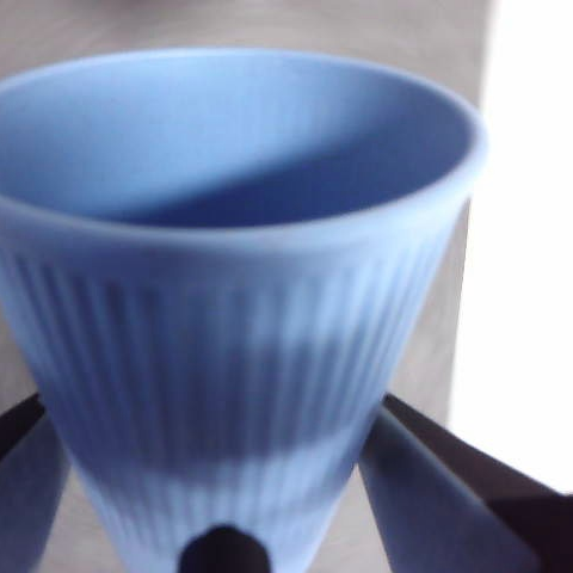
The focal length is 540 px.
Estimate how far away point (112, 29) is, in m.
0.221
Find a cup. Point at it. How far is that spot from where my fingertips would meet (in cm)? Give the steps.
Where the fingertips would meet: pixel (215, 388), depth ≈ 13.4 cm
Cup: pixel (173, 313), depth ≈ 5.8 cm
Forward = object depth − fingertip depth = 5.8 − 13.4 = -7.6 cm
Right of the fingertips ≈ -0.4 cm
Down from the fingertips ≈ -2.3 cm
Total distance = √(forward² + right² + down²) = √((-7.6)² + (-0.4)² + (-2.3)²) = 8.0 cm
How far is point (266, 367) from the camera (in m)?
0.064
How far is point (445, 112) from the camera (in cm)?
8.5
